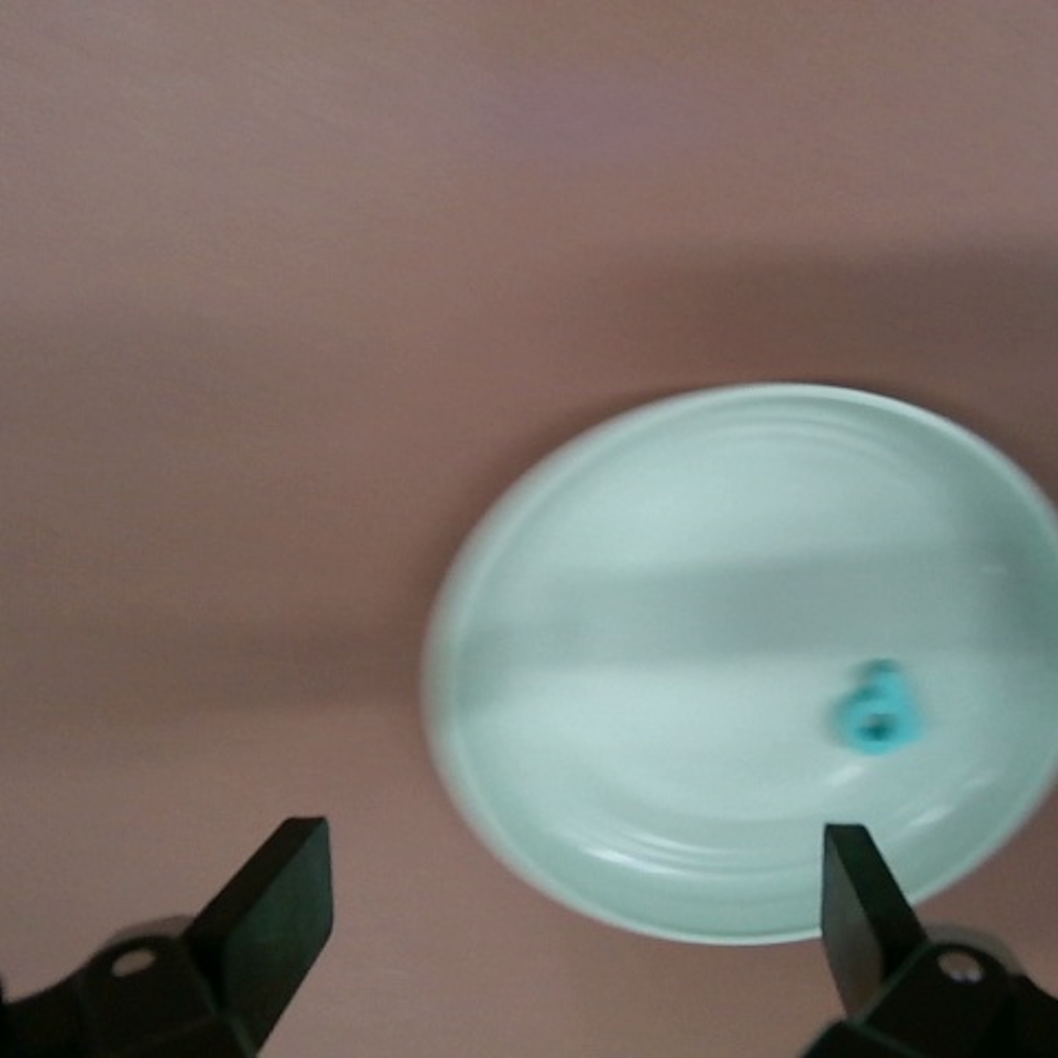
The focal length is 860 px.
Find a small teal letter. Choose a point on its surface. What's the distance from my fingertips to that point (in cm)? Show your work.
Where the fingertips would meet: pixel (584, 843), depth: about 16.4 cm
Small teal letter: pixel (878, 708), depth: about 28.1 cm
Ahead = object depth - fingertip depth = 28.1 - 16.4 = 11.7 cm
Right of the fingertips: about 8.9 cm
Down from the fingertips: about -0.2 cm
Total distance = sqrt(ahead^2 + right^2 + down^2) = sqrt(11.7^2 + 8.9^2 + (-0.2)^2) = 14.7 cm
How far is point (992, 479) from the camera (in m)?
0.241
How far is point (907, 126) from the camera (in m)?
0.222
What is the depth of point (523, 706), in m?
0.276
